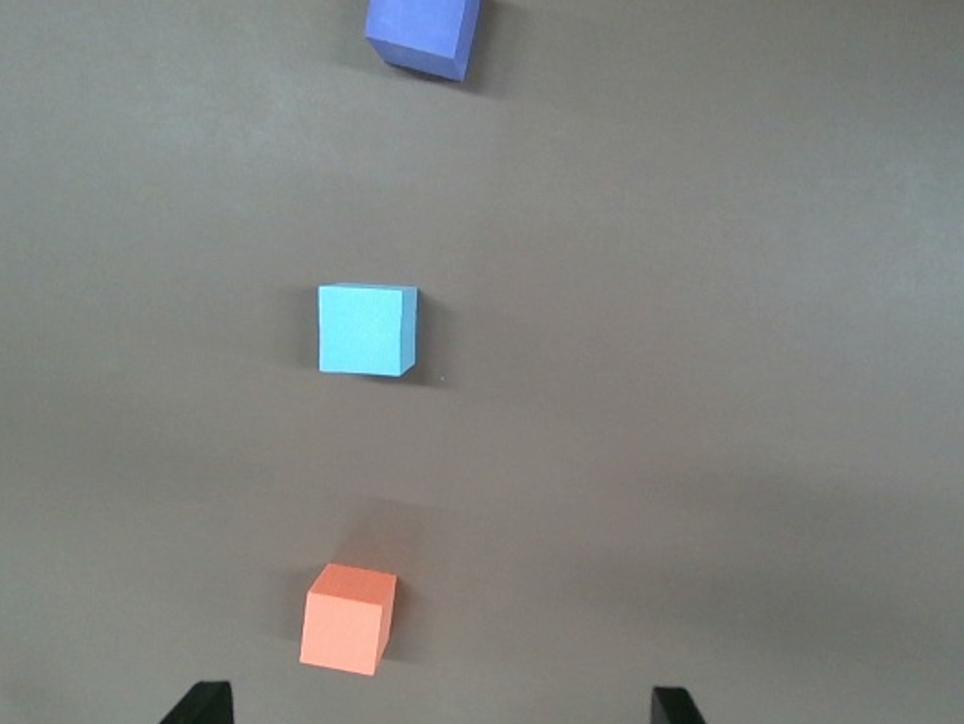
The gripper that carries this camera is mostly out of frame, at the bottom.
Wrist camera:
**How far do I need to slide sideways to line up with the blue block at (423, 35)?**
Something like 1.2 inches left.

**If I want the jaws centered on the blue block at (423, 35) vertically in the wrist view, how far up or down do I go?**
The blue block at (423, 35) is 11.1 inches up.

**Check whether the end effector's approach axis comes within 2 inches of the orange block at (349, 598). (yes/no)**
no

**Horizontal and vertical move so the jaws point at the sky-blue block at (366, 320)?**
2.9 inches left and 4.2 inches up should do it.

**Forward gap along the approach axis between gripper tips and the sky-blue block at (366, 320)?**
Close to 13.5 inches.

